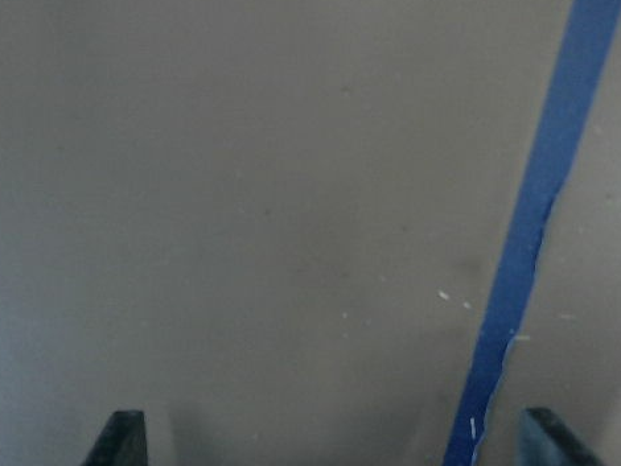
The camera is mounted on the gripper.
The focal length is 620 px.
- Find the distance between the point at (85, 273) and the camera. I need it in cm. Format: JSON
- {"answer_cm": 14.7}
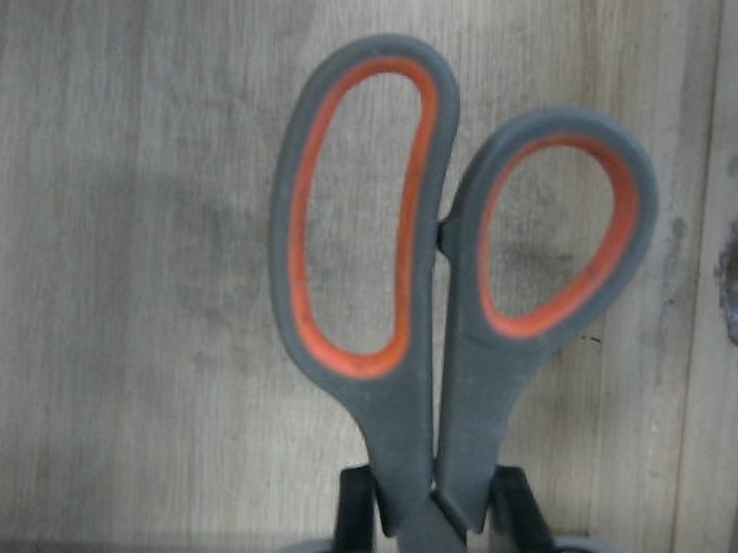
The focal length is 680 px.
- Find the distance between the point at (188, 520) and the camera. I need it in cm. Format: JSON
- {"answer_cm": 22.6}
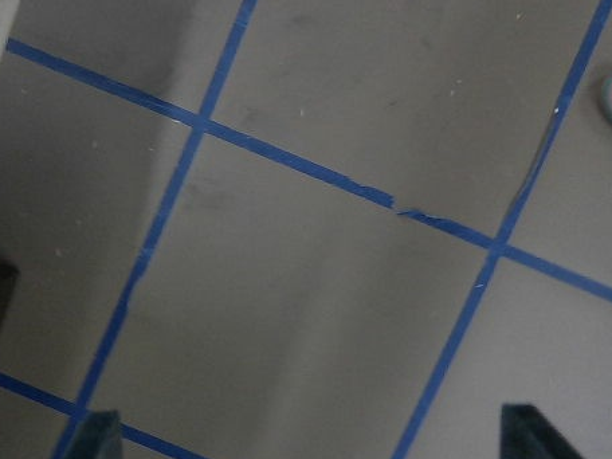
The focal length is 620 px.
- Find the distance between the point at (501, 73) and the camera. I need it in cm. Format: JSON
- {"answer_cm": 45.5}
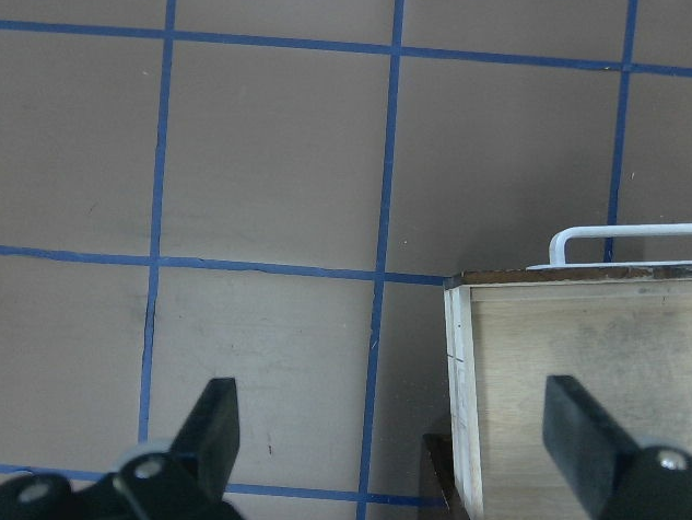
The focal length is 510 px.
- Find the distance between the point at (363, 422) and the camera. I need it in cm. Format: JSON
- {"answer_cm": 54.2}
